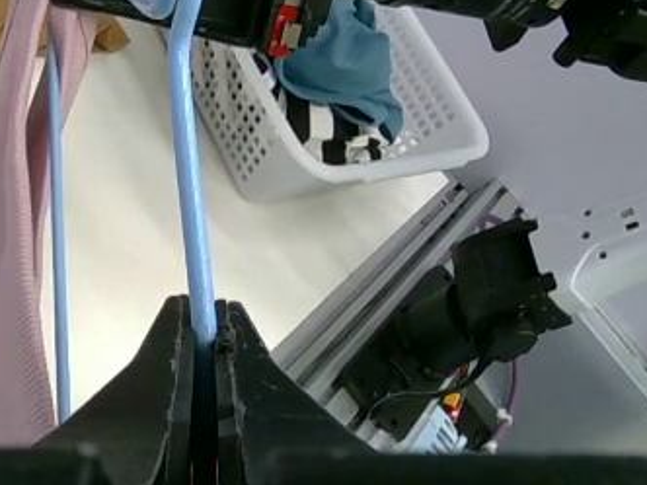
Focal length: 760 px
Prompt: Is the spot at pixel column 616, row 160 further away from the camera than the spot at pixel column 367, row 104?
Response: Yes.

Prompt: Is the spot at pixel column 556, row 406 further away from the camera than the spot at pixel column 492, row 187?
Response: No.

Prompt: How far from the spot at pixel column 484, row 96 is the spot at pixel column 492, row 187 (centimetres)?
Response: 10.5 cm.

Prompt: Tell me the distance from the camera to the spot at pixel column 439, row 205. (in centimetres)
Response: 82.9 cm.

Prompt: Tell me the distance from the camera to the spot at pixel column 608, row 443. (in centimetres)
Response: 79.6 cm.

